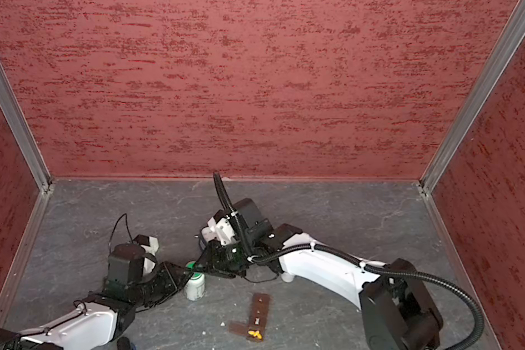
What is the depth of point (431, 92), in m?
1.032
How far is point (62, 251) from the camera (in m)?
1.080
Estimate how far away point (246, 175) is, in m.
1.267
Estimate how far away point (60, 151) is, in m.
1.196
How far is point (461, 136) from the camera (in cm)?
110.8
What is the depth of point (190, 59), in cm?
95.7
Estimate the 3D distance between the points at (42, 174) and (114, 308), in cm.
74.3
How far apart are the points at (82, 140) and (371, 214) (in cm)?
86.3
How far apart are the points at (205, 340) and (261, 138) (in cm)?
57.3
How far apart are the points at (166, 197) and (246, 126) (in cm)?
31.5
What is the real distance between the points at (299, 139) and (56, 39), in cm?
66.6
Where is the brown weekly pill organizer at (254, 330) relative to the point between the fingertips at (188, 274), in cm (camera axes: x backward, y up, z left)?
-1.4, -13.1, -15.3
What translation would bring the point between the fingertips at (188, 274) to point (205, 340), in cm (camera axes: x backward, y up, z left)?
-1.1, -15.3, -3.9
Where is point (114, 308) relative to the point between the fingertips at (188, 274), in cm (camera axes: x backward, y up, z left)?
24.8, -2.2, 10.3
